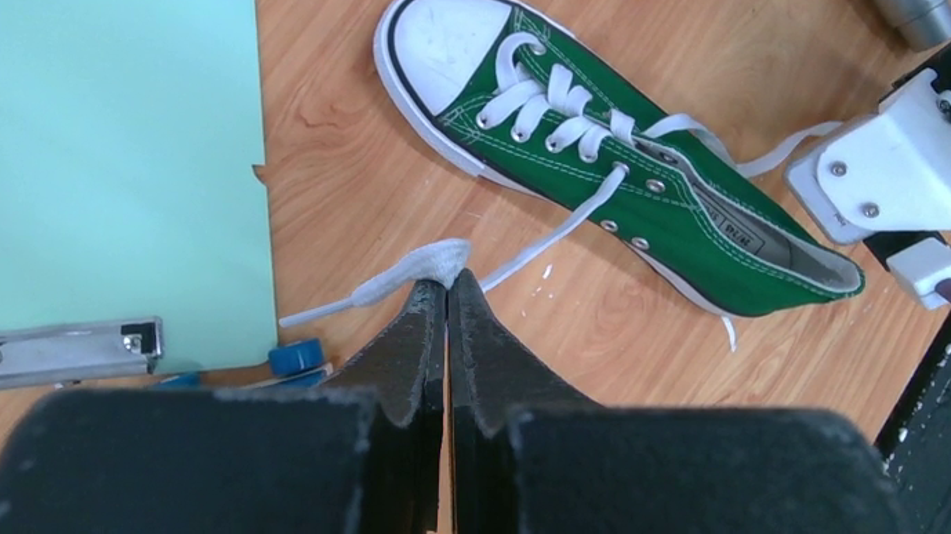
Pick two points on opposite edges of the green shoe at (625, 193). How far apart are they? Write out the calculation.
True size: about 24.6 cm
Endpoints: (394, 102), (862, 287)
Size in pixels = sqrt((862 - 394)^2 + (287 - 102)^2) = 503 px
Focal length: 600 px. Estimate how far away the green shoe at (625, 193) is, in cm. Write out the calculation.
Distance from the camera = focal length * true size / size in pixels = 600 * 24.6 / 503 = 29.3 cm
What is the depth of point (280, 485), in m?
0.031
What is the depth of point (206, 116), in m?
0.325
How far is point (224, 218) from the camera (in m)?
0.321
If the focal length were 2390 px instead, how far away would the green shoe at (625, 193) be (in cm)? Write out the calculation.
Distance from the camera = focal length * true size / size in pixels = 2390 * 24.6 / 503 = 116.9 cm
